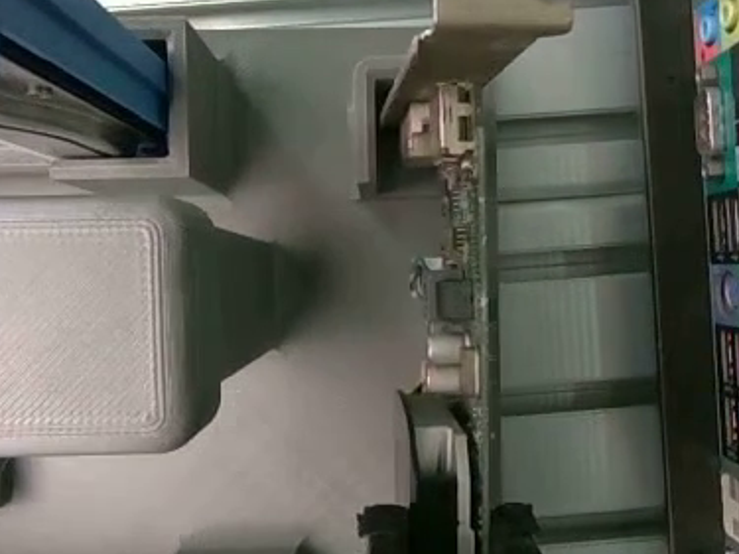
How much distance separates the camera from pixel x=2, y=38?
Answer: 11 centimetres
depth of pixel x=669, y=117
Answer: 21 centimetres
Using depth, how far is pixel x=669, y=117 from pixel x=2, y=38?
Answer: 16 centimetres
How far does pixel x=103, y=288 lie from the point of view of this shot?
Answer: 8 centimetres
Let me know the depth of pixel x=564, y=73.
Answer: 23 centimetres
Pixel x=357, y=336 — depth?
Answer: 23 centimetres
